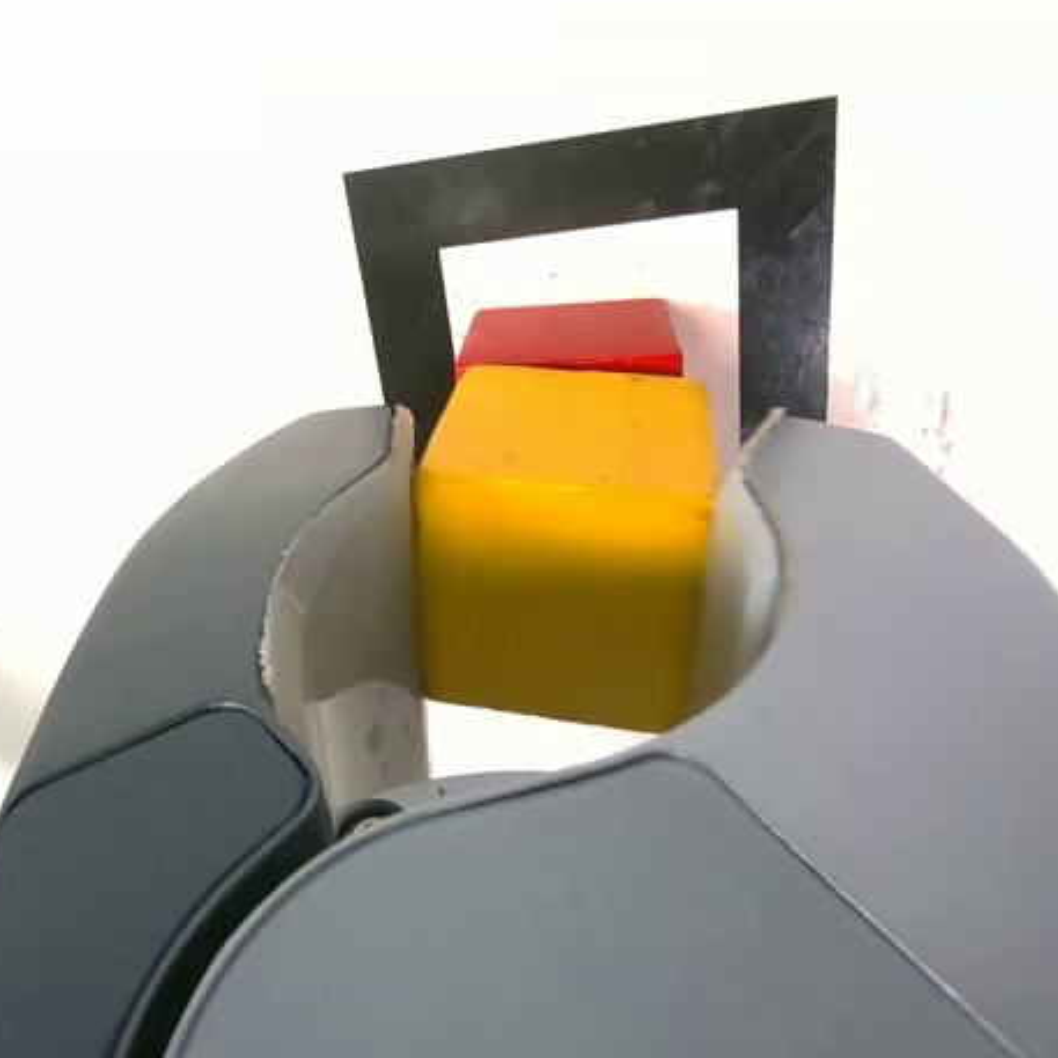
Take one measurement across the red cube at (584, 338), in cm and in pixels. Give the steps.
True size ≈ 3.9 cm
Edges: (466, 338), (677, 338)
Apparent size = 677 − 466 = 211 px
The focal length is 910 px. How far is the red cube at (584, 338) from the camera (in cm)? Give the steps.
Depth = focal length × true size ÷ apparent size = 910 × 3.9 ÷ 211 = 16.8 cm
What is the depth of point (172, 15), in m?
0.18
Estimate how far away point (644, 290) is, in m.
0.19
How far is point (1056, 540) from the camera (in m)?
0.20
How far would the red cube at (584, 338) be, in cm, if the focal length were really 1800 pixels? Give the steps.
Depth = focal length × true size ÷ apparent size = 1800 × 3.9 ÷ 211 = 33.3 cm
